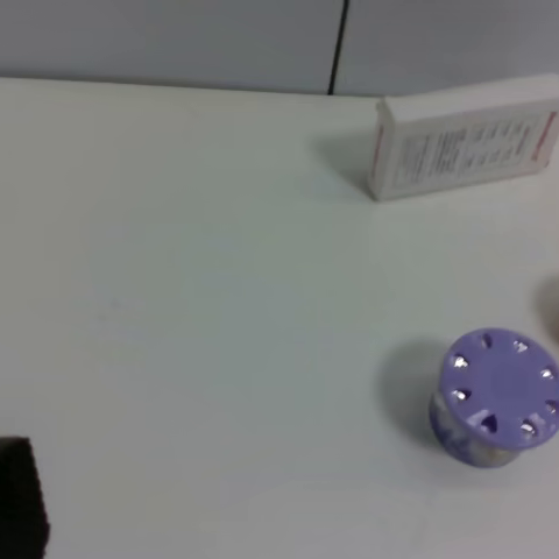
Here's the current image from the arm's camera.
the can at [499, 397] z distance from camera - 39 cm.
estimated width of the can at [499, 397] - 8 cm.
